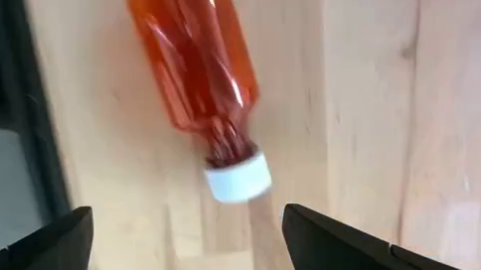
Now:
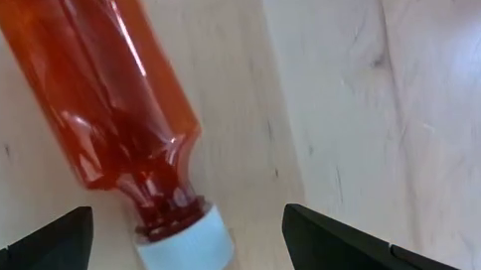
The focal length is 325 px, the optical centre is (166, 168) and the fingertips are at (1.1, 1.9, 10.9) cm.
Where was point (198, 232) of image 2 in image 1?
[247, 168]
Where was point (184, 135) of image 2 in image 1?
[249, 102]
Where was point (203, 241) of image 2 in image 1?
[250, 174]
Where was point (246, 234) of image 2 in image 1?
[280, 172]
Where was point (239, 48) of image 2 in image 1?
[297, 33]
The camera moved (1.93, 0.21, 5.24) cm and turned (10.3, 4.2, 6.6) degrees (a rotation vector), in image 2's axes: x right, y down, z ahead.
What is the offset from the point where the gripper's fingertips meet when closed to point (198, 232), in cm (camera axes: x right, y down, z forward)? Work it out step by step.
Match in image 1: (247, 168)
Lens distortion: small
With the camera's turn undone = (247, 168) rotated by (-10.3, -4.2, -6.6) degrees = (226, 218)
Disparity in x = 226 - 198 = 28 px
Pixels from centre = 226 - 166 = 60 px
Depth = (focal length * move right - pixels from centre * move ahead) / disparity = (325 * 1.93 - 60 * 5.24) / 28 = (627.25 - 314.4) / 28 = 312.85 / 28 = 11.2 cm
Right of the camera = (x - centre x) * depth / focal length = (198 - 166) * 11.2 / 325 = 1.1 cm
Down from the camera = (y - centre y) * depth / focal length = (232 - 168) * 11.2 / 325 = 2.2 cm
Offset = (right, down, depth) - fingertips = (1.1, 2.2, 11.2) - (1.1, 1.9, 10.9) = (0.0, 0.3, 0.3) cm
Is that point where the fingertips would close? yes
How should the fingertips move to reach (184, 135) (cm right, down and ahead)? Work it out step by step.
Match in image 1: (249, 102)
Lens distortion: small
With the camera's turn undone = (249, 102) rotated by (-10.3, -4.2, -6.6) degrees = (218, 154)
Disparity in x = 218 - 184 = 34 px
Pixels from centre = 218 - 166 = 52 px
Depth = (focal length * move right - pixels from centre * move ahead) / disparity = (325 * 1.93 - 52 * 5.24) / 34 = (627.25 - 272.48) / 34 = 354.77 / 34 = 10.4 cm
Right of the camera = (x - centre x) * depth / focal length = (184 - 166) * 10.4 / 325 = 0.6 cm
Down from the camera = (y - centre y) * depth / focal length = (135 - 168) * 10.4 / 325 = -1.1 cm
Offset = (right, down, depth) - fingertips = (0.6, -1.1, 10.4) - (1.1, 1.9, 10.9) = (-0.5, -3.0, -0.5) cm
Is that point where the fingertips would close? no
